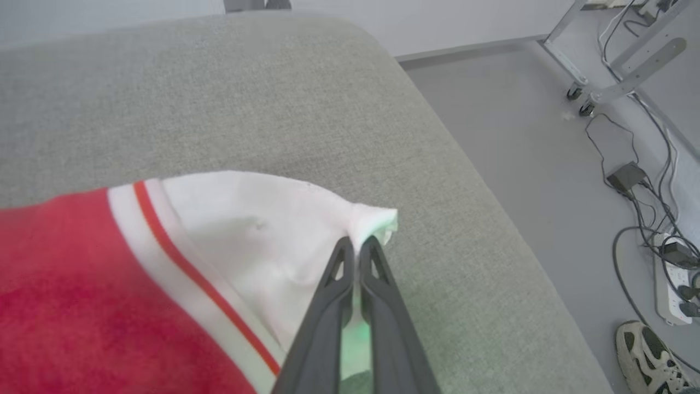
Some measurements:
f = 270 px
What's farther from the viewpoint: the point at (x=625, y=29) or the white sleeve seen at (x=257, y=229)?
point at (x=625, y=29)
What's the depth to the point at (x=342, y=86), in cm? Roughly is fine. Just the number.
22
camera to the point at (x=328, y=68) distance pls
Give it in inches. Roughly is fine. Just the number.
9
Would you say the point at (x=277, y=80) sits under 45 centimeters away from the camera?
Yes
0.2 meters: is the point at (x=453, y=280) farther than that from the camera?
No
